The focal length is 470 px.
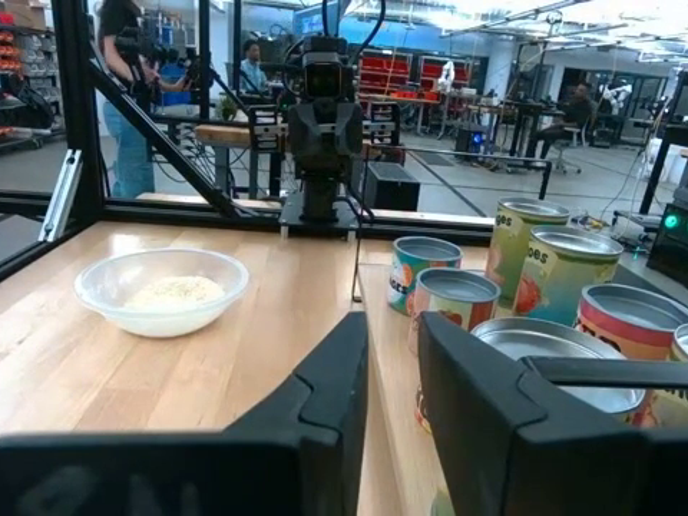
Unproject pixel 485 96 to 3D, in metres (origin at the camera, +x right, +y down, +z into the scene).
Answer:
(1.517, -1.732, 4.979)

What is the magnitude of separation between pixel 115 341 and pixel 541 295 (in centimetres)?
36.9

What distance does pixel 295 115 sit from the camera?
0.554 meters

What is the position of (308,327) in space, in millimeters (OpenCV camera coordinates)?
(-36, 72, 483)

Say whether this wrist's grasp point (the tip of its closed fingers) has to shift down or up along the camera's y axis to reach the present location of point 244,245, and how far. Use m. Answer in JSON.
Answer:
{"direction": "up", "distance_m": 0.037}

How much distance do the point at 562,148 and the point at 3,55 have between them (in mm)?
5453

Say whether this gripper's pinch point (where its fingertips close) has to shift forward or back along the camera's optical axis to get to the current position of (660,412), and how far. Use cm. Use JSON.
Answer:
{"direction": "forward", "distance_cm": 10.8}

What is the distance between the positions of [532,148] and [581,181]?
0.622m

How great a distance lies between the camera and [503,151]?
516.9 centimetres

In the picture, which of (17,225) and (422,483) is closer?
(422,483)

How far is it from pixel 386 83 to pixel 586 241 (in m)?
4.942

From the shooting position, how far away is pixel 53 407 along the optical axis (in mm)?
340

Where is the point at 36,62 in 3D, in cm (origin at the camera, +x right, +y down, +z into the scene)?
(-278.6, -177.5, 426.3)

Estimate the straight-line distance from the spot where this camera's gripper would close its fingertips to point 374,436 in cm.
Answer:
25.8

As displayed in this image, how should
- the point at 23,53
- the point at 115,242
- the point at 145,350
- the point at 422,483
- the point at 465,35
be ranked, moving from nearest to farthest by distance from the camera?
1. the point at 422,483
2. the point at 145,350
3. the point at 115,242
4. the point at 23,53
5. the point at 465,35

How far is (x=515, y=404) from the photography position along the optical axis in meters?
0.064

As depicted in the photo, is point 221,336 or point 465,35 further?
point 465,35

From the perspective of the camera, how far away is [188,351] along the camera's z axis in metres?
0.422

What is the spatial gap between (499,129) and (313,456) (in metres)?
5.546

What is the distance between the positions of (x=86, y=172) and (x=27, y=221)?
16.5 centimetres

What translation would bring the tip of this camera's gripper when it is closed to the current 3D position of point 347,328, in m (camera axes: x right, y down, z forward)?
(-0.012, -0.005, -0.016)

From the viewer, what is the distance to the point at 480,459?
0.074m

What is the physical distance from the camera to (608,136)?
199.71 inches

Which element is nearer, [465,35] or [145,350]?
[145,350]

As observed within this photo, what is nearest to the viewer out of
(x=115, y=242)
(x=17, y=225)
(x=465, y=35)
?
(x=115, y=242)

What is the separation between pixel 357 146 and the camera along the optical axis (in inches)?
22.47

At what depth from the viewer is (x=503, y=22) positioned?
15.661 feet
